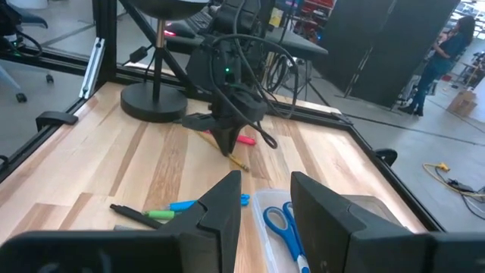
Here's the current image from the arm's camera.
Relative to the jaws, the side-to-side position of the yellow pencil near [239, 164] is 1.8 cm left.
The remaining forward travel before the fingers are even with the yellow pencil near [239, 164] is 35.4 cm.
